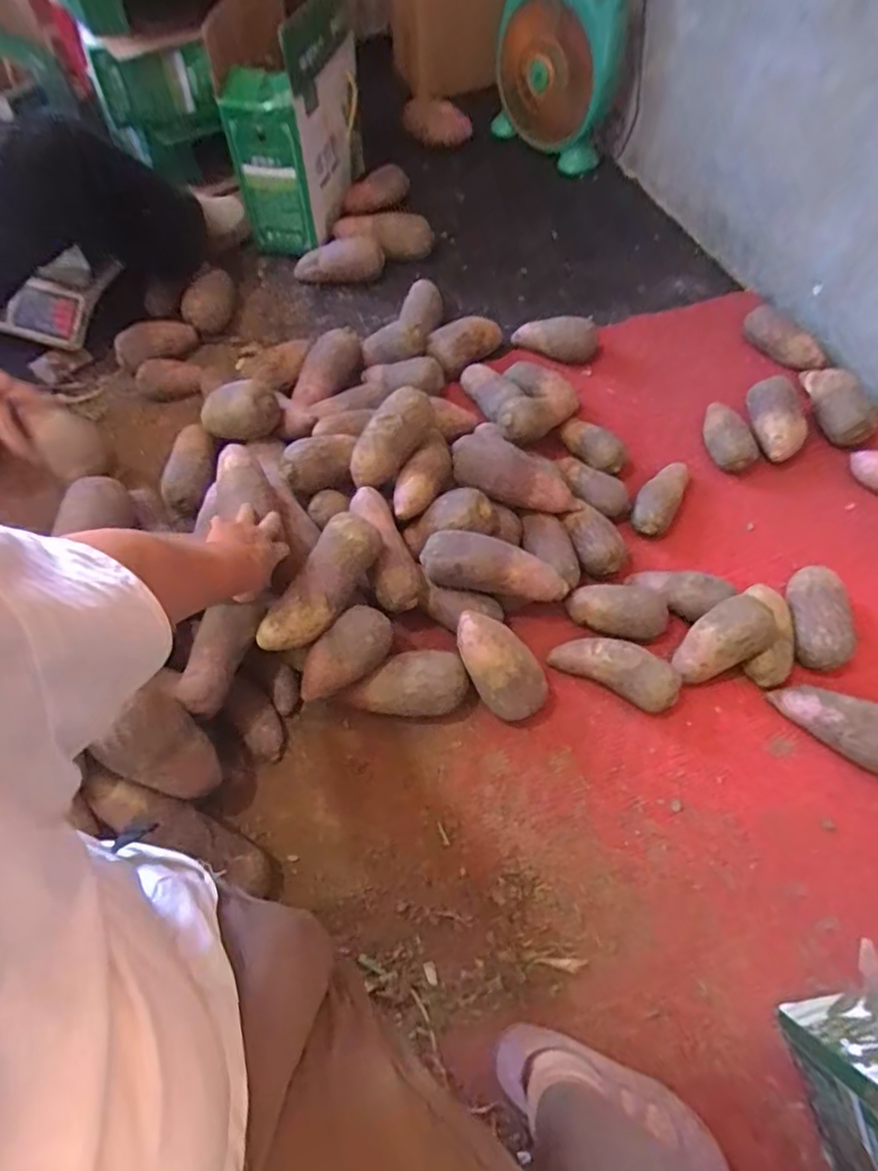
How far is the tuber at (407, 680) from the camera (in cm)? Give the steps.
Edge pixels: (348, 693), (468, 693)
Actual size ≈ 15.6 cm
Apparent size = 468 - 348 = 120 px
Focal length ≈ 620 px
Depth = focal length × actual size / apparent size = 620 × 15.6 / 120 = 80.6 cm
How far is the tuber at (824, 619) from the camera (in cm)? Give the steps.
Edge pixels: (811, 565), (830, 672)
Actual size ≈ 14.9 cm
Apparent size = √((830 - 811)² + (672 - 565)²) = 109 px
Depth = focal length × actual size / apparent size = 620 × 14.9 / 109 = 84.8 cm
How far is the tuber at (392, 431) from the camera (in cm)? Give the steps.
Edge pixels: (428, 395), (354, 485)
Actual size ≈ 16.0 cm
Apparent size = √((428 - 354)² + (485 - 395)²) = 117 px
Depth = focal length × actual size / apparent size = 620 × 16.0 / 117 = 84.8 cm
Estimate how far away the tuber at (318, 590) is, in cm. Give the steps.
Edge pixels: (366, 520), (277, 652)
Actual size ≈ 19.7 cm
Apparent size = √((366 - 277)² + (652 - 520)²) = 159 px
Depth = focal length × actual size / apparent size = 620 × 19.7 / 159 = 76.8 cm
